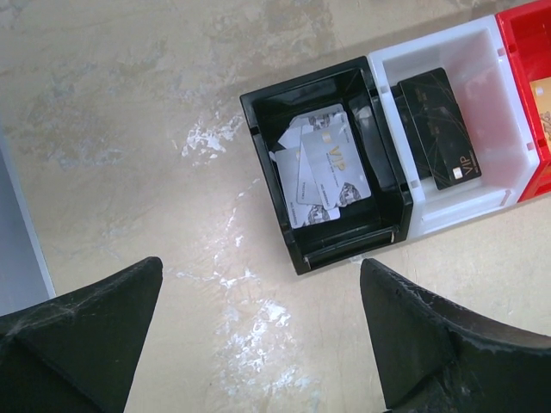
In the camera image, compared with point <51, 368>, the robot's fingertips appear higher.
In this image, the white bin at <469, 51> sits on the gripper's right.
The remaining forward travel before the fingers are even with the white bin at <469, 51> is 10 inches.
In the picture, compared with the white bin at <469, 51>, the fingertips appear lower.
